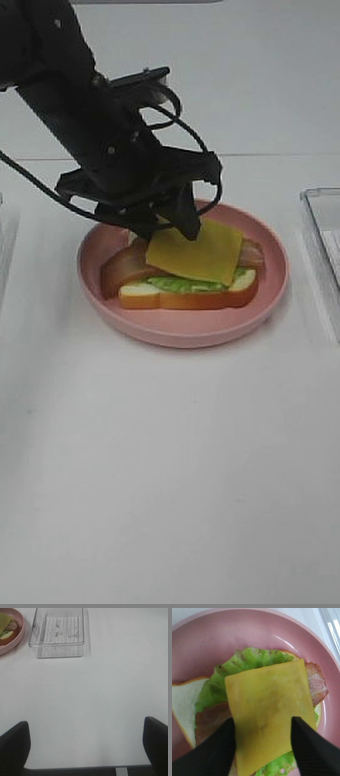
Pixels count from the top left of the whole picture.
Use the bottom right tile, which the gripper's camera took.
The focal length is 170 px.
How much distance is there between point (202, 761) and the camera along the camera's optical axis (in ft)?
0.232

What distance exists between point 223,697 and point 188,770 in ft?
0.253

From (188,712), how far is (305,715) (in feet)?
0.308

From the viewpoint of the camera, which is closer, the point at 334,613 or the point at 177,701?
the point at 177,701

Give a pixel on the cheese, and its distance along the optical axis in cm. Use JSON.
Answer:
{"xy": [267, 712], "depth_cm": 13.0}

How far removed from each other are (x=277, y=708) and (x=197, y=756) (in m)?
0.074

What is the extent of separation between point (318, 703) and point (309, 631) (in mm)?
72

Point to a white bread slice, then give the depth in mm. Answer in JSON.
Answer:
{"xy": [179, 695], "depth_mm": 134}

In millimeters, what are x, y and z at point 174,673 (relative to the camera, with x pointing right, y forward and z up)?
(-68, 148, 15)

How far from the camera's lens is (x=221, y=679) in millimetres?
137

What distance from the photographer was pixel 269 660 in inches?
6.16

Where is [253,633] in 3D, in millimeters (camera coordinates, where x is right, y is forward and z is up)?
(-3, 163, 56)

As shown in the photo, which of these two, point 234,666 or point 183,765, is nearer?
point 183,765

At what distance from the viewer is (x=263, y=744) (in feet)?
0.427

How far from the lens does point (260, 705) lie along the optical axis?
128 mm

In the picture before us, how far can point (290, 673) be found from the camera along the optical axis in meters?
0.141

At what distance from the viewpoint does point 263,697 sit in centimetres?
12.9

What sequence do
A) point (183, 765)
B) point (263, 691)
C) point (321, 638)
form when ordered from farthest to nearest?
point (321, 638)
point (263, 691)
point (183, 765)

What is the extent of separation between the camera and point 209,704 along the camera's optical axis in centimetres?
13.3
